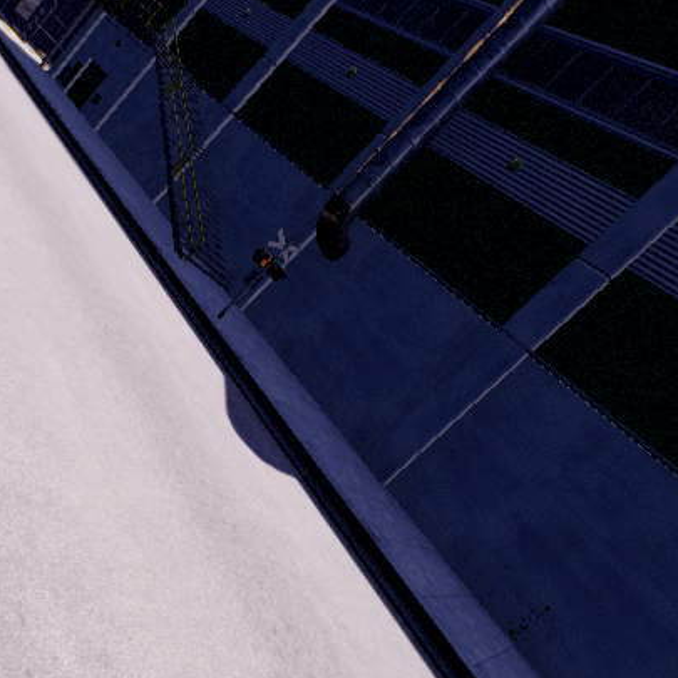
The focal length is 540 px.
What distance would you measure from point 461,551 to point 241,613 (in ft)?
29.8

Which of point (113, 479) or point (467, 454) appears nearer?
point (113, 479)

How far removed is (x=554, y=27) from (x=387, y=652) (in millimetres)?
17980

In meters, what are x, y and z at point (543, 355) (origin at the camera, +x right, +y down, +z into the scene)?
(4.95, 0.49, 13.70)

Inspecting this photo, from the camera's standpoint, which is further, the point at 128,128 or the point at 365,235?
the point at 128,128

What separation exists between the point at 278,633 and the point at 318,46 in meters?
22.3

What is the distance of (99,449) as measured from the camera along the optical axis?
4976 millimetres

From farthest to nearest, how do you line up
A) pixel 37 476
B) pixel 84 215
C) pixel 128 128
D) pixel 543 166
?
pixel 128 128 → pixel 543 166 → pixel 84 215 → pixel 37 476

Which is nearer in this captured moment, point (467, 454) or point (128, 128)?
point (467, 454)

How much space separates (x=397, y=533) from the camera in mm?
10995

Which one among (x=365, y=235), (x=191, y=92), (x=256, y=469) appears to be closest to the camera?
(x=256, y=469)

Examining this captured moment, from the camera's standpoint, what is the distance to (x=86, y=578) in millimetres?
3520

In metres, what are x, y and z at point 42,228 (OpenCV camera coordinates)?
(-5.12, -1.88, 9.00)

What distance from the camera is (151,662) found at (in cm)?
339

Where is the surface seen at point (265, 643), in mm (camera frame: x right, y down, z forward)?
(-678, 2807, 4635)

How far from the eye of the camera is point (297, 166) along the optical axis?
19.9m

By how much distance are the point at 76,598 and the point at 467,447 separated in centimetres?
1139

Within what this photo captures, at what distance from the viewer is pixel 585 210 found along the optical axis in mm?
14789

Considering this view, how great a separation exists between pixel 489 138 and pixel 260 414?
11406 mm

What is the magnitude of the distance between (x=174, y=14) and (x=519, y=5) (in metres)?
19.3

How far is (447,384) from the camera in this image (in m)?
14.2

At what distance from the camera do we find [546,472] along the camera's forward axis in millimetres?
12574

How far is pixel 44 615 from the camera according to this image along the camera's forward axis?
301 centimetres
